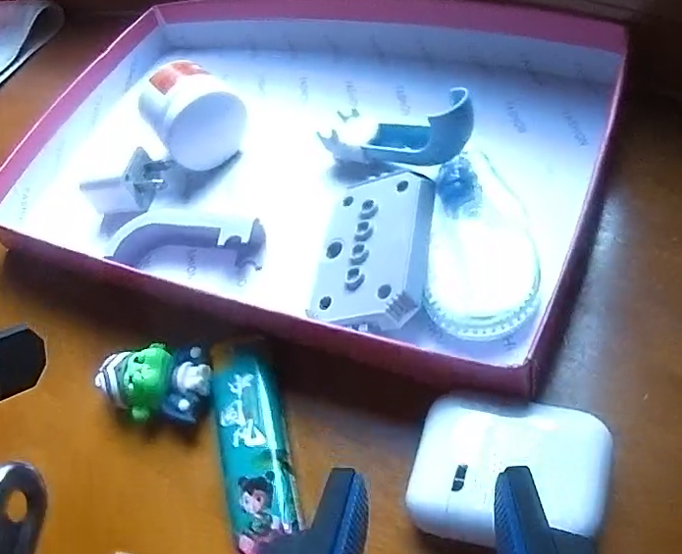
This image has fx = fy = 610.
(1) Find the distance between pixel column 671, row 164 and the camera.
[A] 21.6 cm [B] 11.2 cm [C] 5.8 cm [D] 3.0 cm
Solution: [A] 21.6 cm
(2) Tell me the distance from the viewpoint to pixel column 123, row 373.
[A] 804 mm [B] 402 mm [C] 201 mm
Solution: [C] 201 mm
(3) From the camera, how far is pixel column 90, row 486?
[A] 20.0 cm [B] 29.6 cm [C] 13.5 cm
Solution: [A] 20.0 cm
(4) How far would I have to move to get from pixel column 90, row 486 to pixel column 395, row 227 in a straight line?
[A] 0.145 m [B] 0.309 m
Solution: [A] 0.145 m
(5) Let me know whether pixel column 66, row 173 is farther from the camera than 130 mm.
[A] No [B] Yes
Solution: [B] Yes
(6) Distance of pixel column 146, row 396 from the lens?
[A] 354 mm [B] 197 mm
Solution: [B] 197 mm
